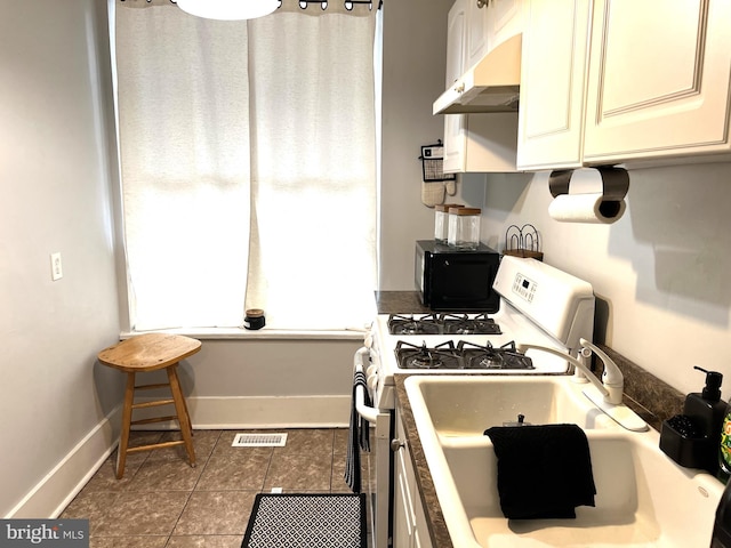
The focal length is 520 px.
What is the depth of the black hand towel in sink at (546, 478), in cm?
111.0
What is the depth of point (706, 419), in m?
0.977
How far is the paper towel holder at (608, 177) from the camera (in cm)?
113.7
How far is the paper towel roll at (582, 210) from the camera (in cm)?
115.6
